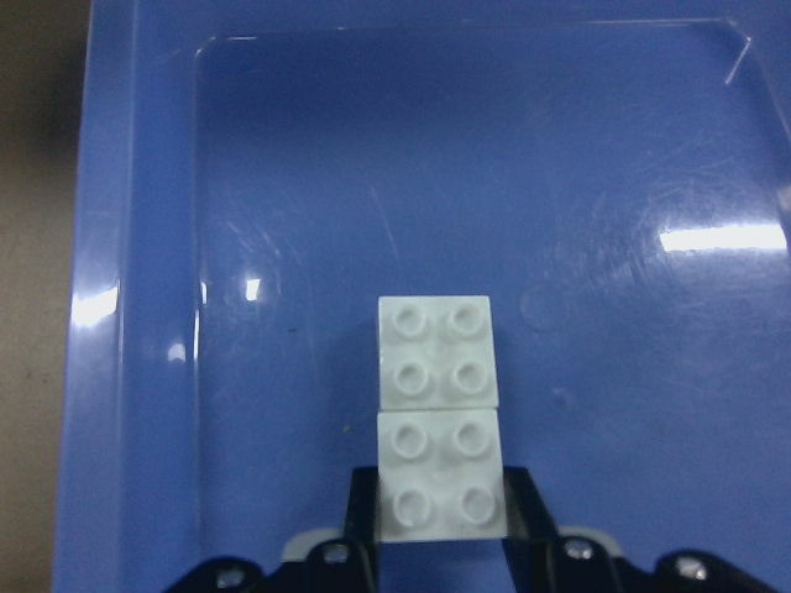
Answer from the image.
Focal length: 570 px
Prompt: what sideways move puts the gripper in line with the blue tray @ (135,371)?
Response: About 80 millimetres to the left.

